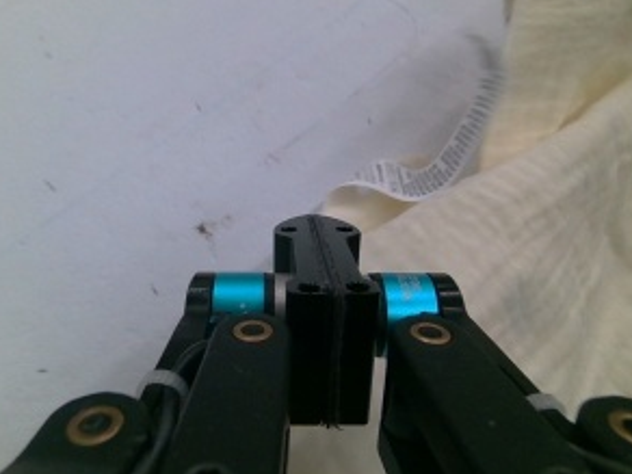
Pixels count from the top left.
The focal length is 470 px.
Tell me how far into the scene the spot at pixel [172, 115] sits, measured from the camera. A rough figure will do.
=> About 7 inches from the camera.
Tell me the distance from the viewpoint to the spot at pixel [596, 440]. A rough figure will do.
=> The camera is 2 inches from the spot at pixel [596, 440].
Compared with the spot at pixel [345, 299], is the spot at pixel [55, 369] farther from the camera?
=> Yes.
Depth reading at the spot at pixel [334, 87]? A rough figure will do.
=> It's about 8 inches away.
Is the spot at pixel [262, 221] less than 13 inches out from the lens?
=> Yes.
From where this photo was taken, how far away is the spot at pixel [143, 243]? A rough figure will do.
=> About 6 inches.
